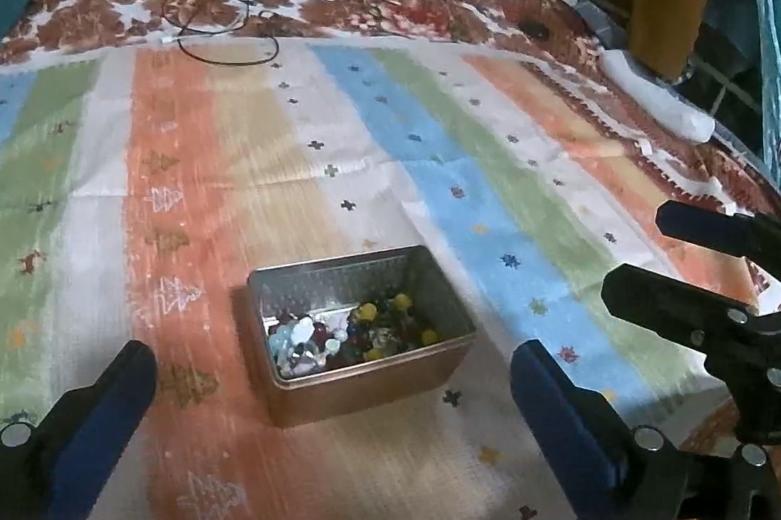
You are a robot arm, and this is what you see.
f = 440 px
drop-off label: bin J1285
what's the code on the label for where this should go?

the label says it should go to J1285.

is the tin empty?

no, there are small beads or marble-like pieces inside it.

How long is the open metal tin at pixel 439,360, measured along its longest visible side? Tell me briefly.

Along its longest axis, the open metal tin at pixel 439,360 measures 16.5cm.

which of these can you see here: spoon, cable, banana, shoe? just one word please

cable

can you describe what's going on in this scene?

an open rectangular metal tin with colorful bead-like pieces in it sits on a striped cloth decorated with little trees and stars. dark gripper fingers reach in from the lower left and the right side. a thin black cord lies near the top, with a red and white floral fabric behind it.

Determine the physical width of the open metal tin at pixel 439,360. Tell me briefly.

The breadth of the open metal tin at pixel 439,360 is about 11.1cm.

